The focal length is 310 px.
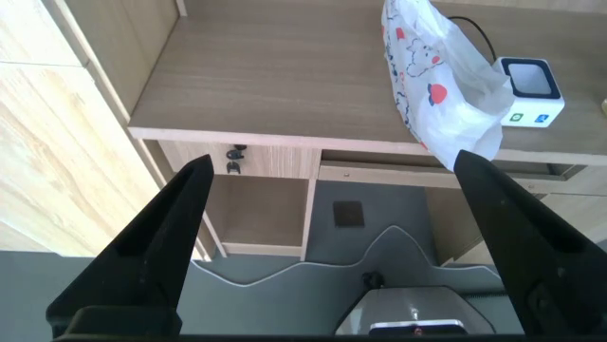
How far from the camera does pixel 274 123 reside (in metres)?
0.522

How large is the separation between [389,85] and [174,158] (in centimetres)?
42.8

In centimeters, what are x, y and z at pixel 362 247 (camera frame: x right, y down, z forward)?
(22.6, 26.6, 117.3)

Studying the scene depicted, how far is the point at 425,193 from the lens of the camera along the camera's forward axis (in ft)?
4.278

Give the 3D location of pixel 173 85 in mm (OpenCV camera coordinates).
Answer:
(-231, -161, 560)

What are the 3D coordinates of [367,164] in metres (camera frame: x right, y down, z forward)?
(0.125, -0.021, 0.601)

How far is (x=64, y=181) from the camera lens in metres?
0.670

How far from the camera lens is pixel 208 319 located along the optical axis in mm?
1026

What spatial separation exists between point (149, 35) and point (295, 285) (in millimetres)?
861

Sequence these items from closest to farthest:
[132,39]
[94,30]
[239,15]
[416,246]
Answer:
1. [94,30]
2. [132,39]
3. [239,15]
4. [416,246]

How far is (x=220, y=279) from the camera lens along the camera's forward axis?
109.7 cm

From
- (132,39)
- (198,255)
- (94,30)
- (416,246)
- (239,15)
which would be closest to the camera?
(94,30)

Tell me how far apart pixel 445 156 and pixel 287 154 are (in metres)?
0.258

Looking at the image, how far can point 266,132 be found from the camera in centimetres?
50.9

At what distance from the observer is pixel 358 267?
1.131 meters

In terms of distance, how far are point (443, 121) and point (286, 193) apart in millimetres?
773

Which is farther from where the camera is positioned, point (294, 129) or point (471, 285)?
point (471, 285)

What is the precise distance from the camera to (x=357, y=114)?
0.548 meters

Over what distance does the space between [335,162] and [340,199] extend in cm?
70.4

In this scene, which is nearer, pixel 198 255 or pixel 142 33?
pixel 142 33

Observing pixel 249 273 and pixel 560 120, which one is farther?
pixel 249 273

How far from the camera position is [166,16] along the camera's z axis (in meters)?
0.628

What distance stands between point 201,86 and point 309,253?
76.8 cm
